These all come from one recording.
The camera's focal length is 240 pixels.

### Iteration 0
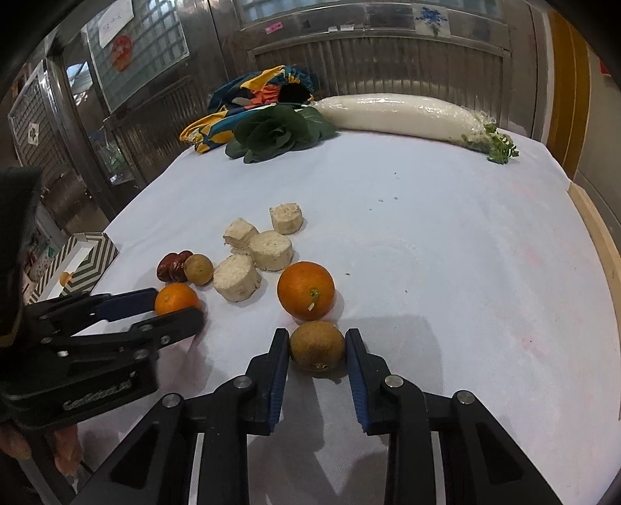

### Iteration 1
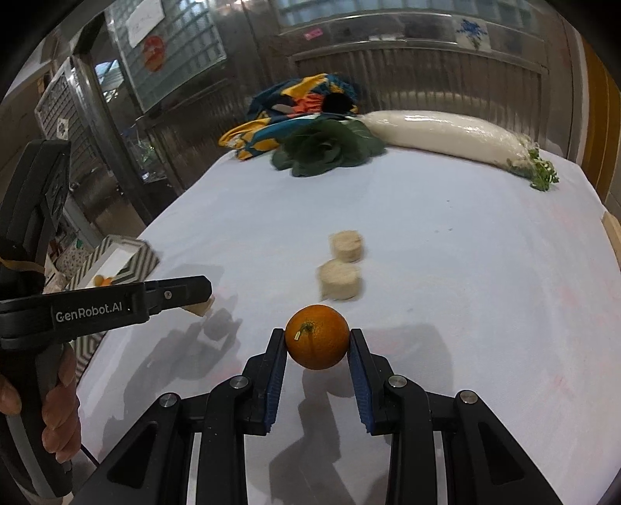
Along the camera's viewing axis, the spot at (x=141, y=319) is 8.9 cm out.
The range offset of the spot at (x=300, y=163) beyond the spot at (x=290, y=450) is 22.4 cm.
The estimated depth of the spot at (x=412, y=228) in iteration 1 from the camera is 20.9 cm.
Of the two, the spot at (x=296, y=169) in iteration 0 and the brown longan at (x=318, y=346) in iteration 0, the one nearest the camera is the brown longan at (x=318, y=346) in iteration 0.
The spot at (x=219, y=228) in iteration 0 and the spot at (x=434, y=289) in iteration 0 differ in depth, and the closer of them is the spot at (x=434, y=289) in iteration 0.
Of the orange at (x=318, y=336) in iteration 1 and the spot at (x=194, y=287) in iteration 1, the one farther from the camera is the spot at (x=194, y=287) in iteration 1.
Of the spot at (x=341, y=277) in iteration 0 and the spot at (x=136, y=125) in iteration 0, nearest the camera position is the spot at (x=341, y=277) in iteration 0.
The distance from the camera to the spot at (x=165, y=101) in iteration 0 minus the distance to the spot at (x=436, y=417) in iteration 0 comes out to 50.1 cm.
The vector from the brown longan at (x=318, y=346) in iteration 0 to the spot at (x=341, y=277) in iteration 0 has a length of 6.3 cm.
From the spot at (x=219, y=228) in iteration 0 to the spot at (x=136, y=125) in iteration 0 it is 100.2 cm.
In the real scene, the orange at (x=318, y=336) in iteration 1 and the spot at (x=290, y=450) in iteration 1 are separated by 7.8 cm, point to point.
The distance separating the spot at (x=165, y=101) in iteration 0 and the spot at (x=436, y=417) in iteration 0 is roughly 101.0 cm.
